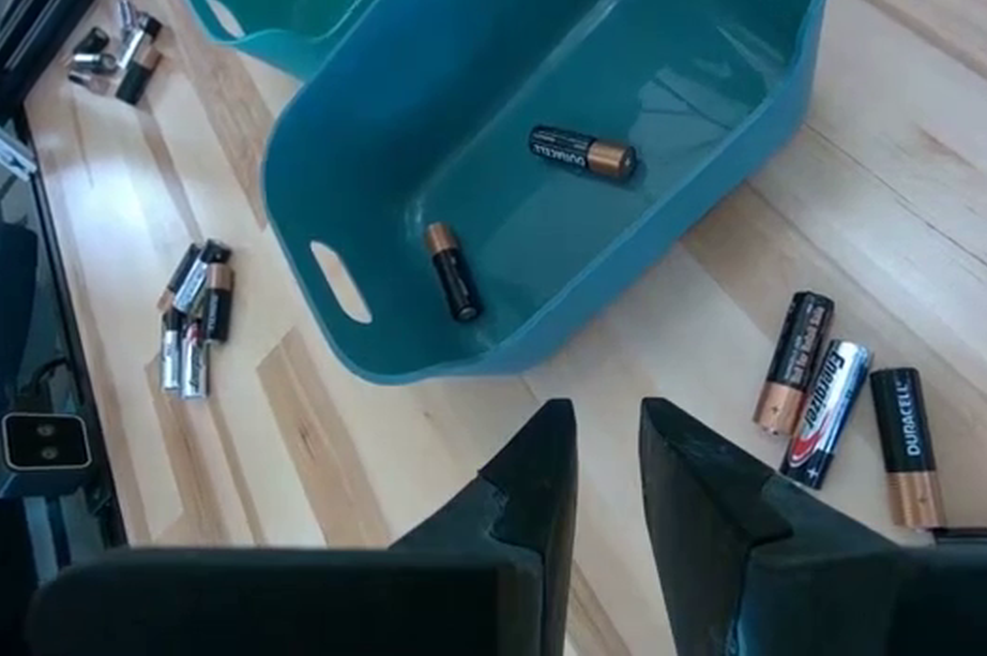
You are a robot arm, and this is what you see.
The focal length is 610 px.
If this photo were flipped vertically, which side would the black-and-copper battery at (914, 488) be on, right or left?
right
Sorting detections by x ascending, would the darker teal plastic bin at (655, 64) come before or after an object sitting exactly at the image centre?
after
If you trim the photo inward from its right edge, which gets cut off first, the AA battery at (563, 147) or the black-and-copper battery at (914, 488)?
the black-and-copper battery
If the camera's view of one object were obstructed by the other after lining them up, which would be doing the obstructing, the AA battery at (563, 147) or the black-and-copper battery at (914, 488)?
the black-and-copper battery
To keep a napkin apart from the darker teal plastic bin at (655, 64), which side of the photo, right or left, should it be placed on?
left
